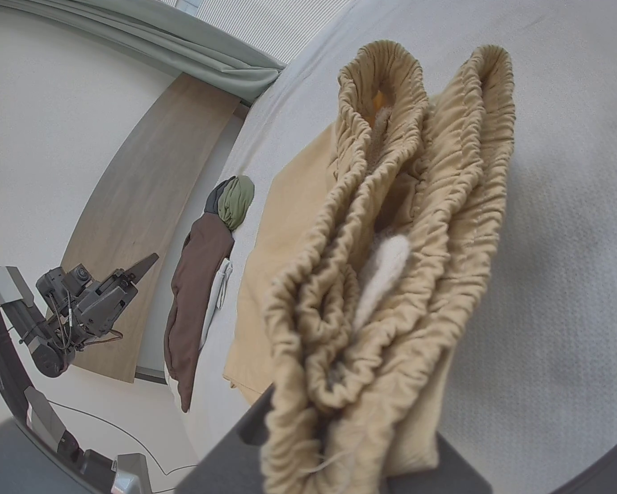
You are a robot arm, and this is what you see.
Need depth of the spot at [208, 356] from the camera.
35.1 cm
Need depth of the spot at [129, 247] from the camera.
79.6 cm
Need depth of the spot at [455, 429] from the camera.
7.2 cm
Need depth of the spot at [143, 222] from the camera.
84.4 cm
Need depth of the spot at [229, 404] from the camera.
24.0 cm
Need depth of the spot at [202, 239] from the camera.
50.2 cm
